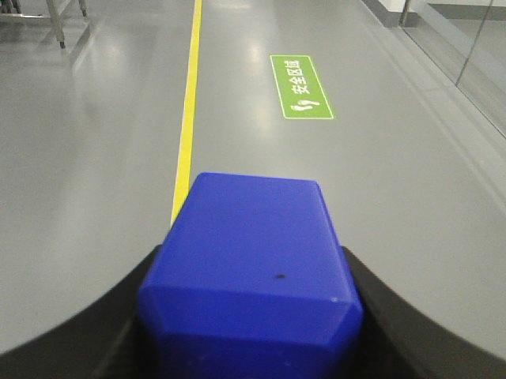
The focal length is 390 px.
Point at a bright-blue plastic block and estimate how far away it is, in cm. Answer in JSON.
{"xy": [248, 296], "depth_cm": 8.7}
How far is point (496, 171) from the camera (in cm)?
180.7
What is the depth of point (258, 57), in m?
2.585
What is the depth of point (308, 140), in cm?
190.4
